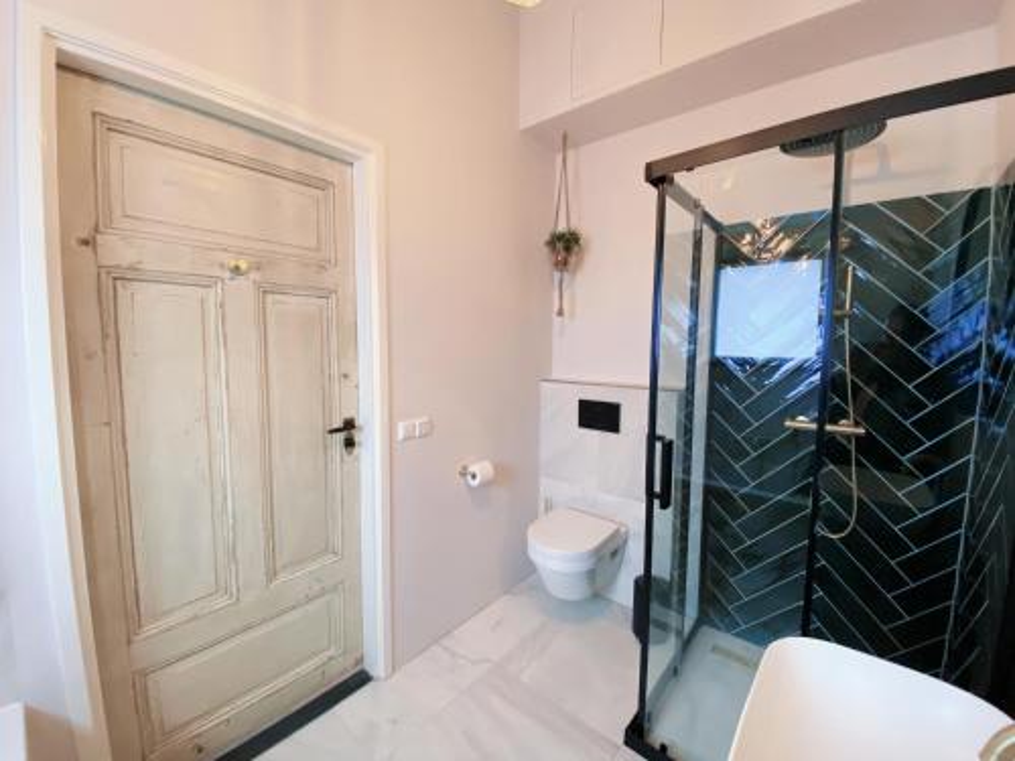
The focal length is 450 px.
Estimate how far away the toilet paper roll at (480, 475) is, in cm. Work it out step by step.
Opposite edges: (463, 478), (495, 468)
True size ≈ 16.3 cm
Size in pixels = sqrt((495 - 463)^2 + (478 - 468)^2) = 34 px
Distance = focal length * true size / size in pixels = 450 * 16.3 / 34 = 215.7 cm
